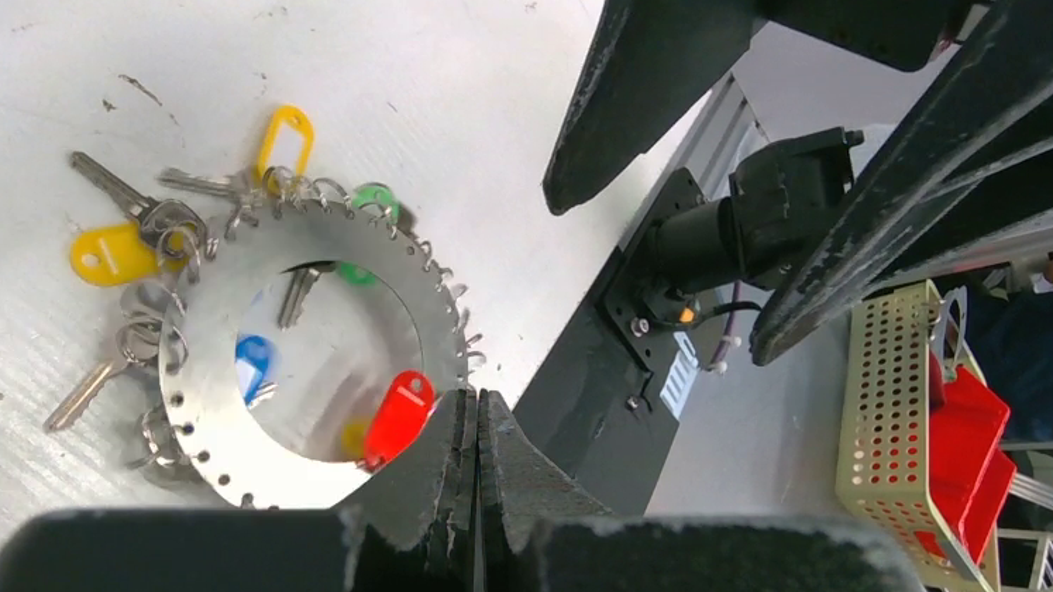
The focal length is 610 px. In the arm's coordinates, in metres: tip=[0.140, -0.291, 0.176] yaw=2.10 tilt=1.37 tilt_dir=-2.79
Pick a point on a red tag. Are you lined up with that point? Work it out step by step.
Red tag: at (403, 410)
Going straight down, the gripper lands at: (255, 479)
Error right in the picture: about 0.052 m
Error up in the picture: about 0.034 m
Picture right, in the arm's axes = (cos(yaw), sin(yaw)) = (cos(2.10), sin(2.10)) = (-0.505, 0.863)
Picture up, in the arm's axes = (-sin(yaw), cos(yaw)) = (-0.863, -0.505)
Move = error right * picture right + error up * picture up = 0.052 * (-0.505, 0.863) + 0.034 * (-0.863, -0.505) = (-0.056, 0.028) m
New position = tip + move = (0.140, -0.291) + (-0.056, 0.028) = (0.084, -0.263) m
Distance to move = sqrt((-0.056)^2 + 0.028^2) = 0.063 m
Lined up (within 0.02 m)? 0.063 >= 0.02, so no
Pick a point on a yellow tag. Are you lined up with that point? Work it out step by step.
Yellow tag: at (288, 143)
Going straight down, the gripper lands at: (255, 479)
Error right in the picture: about -0.013 m (measured in the arm's xy plane; from this camera angle, the point appears right of the landing spot)
Error up in the picture: about 0.157 m
Picture right, in the arm's axes = (cos(yaw), sin(yaw)) = (cos(2.10), sin(2.10)) = (-0.505, 0.863)
Picture up, in the arm's axes = (-sin(yaw), cos(yaw)) = (-0.863, -0.505)
Move = error right * picture right + error up * picture up = -0.013 * (-0.505, 0.863) + 0.157 * (-0.863, -0.505) = (-0.129, -0.091) m
New position = tip + move = (0.140, -0.291) + (-0.129, -0.091) = (0.011, -0.382) m
Distance to move = sqrt((-0.129)^2 + (-0.091)^2) = 0.158 m
Lined up (within 0.02 m)? 0.158 >= 0.02, so no
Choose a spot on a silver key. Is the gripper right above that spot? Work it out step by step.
Silver key: at (121, 358)
Going straight down, the gripper lands at: (255, 479)
Error right in the picture: about -0.057 m
Error up in the picture: about 0.038 m
Picture right, in the arm's axes = (cos(yaw), sin(yaw)) = (cos(2.10), sin(2.10)) = (-0.505, 0.863)
Picture up, in the arm's axes = (-sin(yaw), cos(yaw)) = (-0.863, -0.505)
Move = error right * picture right + error up * picture up = -0.057 * (-0.505, 0.863) + 0.038 * (-0.863, -0.505) = (-0.004, -0.068) m
New position = tip + move = (0.140, -0.291) + (-0.004, -0.068) = (0.136, -0.359) m
Distance to move = sqrt((-0.004)^2 + (-0.068)^2) = 0.068 m
Lined up (within 0.02 m)? 0.068 >= 0.02, so no
